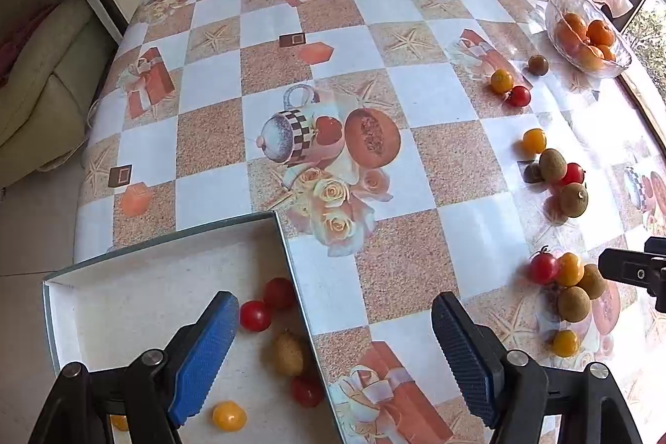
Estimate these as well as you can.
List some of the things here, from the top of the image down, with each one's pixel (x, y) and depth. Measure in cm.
yellow cherry tomato: [501, 81]; 22.2 cm
red cherry tomato: [519, 96]; 21.9 cm
yellow cherry tomato: [534, 140]; 20.5 cm
brown kiwi fruit: [553, 166]; 19.2 cm
red cherry tomato: [575, 173]; 19.3 cm
brown kiwi fruit: [573, 197]; 18.3 cm
red cherry tomato: [543, 266]; 17.2 cm
yellow cherry tomato: [571, 270]; 16.8 cm
red cherry tomato: [279, 294]; 17.6 cm
brown kiwi fruit: [574, 303]; 16.1 cm
red cherry tomato: [254, 316]; 17.1 cm
yellow cherry tomato: [565, 344]; 15.7 cm
red cherry tomato: [308, 392]; 15.3 cm
yellow cherry tomato: [227, 415]; 15.0 cm

